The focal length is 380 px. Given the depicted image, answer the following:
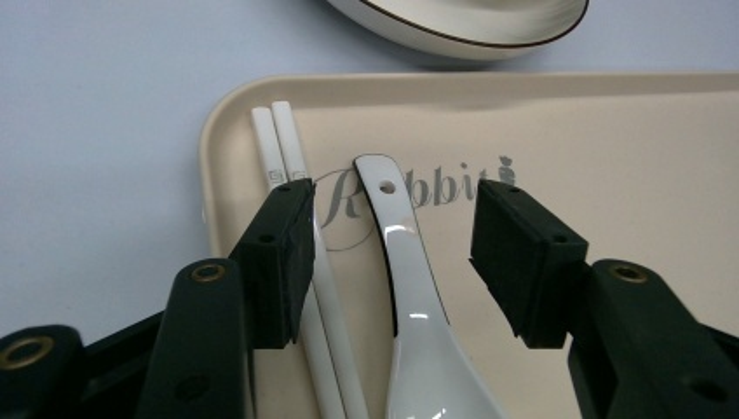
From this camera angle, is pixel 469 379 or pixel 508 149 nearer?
pixel 469 379

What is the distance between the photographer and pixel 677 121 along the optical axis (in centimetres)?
22.6

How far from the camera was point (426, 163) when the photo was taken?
0.526 ft

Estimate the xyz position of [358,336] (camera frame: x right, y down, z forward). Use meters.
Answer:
(-0.004, 0.041, 0.124)

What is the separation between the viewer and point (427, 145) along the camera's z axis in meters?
0.164

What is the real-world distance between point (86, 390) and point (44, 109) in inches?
4.52

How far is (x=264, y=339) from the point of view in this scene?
79mm

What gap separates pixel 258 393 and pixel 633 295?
9.8 cm

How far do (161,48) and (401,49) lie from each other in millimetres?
108

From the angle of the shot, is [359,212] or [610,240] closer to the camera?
[359,212]

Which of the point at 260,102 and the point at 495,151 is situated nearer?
the point at 260,102

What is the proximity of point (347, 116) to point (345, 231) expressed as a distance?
0.052 m

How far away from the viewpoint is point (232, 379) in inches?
1.96

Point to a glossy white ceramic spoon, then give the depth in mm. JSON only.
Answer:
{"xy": [410, 297], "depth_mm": 131}

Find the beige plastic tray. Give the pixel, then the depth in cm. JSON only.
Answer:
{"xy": [612, 142], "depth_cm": 20.0}

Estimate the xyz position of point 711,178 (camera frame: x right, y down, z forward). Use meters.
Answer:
(0.194, -0.017, 0.212)

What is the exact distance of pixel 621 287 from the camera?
0.223 feet

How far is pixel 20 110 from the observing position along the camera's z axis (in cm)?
12.7

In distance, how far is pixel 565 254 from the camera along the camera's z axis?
7.5 centimetres
